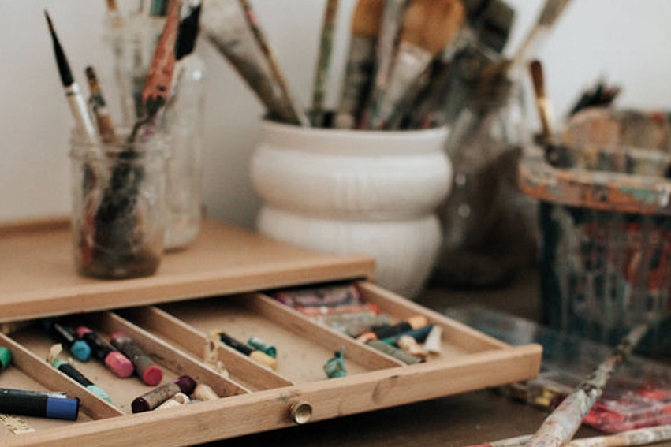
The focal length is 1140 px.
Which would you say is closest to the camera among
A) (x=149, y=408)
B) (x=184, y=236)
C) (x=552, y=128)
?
(x=149, y=408)

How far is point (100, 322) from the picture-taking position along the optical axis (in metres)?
0.81

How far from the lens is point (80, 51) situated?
1.03 m

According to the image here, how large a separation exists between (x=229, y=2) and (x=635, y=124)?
0.43 metres

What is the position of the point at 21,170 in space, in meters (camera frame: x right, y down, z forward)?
(-0.28, -0.05, 1.02)

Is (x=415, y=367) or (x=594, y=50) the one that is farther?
(x=594, y=50)

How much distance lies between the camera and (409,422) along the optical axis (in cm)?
79

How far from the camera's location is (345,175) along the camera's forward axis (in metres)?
0.98

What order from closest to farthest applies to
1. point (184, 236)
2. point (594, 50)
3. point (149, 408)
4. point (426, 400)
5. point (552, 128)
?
point (149, 408)
point (426, 400)
point (184, 236)
point (552, 128)
point (594, 50)

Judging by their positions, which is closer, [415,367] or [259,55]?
[415,367]

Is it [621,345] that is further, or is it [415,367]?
[621,345]

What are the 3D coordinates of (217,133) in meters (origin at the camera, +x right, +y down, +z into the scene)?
(-0.12, -0.09, 1.13)

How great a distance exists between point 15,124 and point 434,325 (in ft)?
1.38

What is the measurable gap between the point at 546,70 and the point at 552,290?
1.58 feet

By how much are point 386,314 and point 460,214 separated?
0.32 m

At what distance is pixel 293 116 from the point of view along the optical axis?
3.36 ft

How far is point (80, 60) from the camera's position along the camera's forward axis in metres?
1.03

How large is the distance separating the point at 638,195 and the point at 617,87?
1.11ft

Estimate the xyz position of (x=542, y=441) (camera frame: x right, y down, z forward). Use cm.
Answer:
(13, 14, 70)

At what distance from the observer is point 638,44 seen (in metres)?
1.54

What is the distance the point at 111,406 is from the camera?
0.63 m

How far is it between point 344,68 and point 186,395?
1.53 feet

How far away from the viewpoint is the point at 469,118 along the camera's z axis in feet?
3.80
